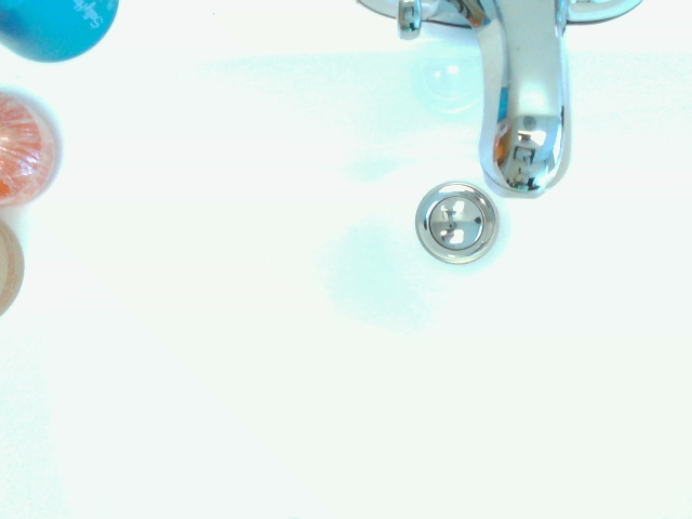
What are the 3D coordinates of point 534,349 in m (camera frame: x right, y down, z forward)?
(0.134, 0.069, 0.472)

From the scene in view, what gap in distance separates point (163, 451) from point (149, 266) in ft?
0.446

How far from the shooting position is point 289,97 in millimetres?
498

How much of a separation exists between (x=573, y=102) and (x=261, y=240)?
252 mm

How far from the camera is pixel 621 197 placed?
0.476m

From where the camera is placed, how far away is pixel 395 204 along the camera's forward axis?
1.602ft

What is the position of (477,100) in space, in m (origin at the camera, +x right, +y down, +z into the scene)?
(0.097, -0.115, 0.493)

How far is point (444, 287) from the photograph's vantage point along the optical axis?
0.479 m

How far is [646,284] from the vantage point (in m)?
0.471

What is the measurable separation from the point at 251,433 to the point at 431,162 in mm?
239

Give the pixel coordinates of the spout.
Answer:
(526, 141)

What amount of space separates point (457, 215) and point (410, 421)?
0.152 metres

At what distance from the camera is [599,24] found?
19.15 inches

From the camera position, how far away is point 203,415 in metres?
0.482

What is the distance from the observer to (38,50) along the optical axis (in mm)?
499
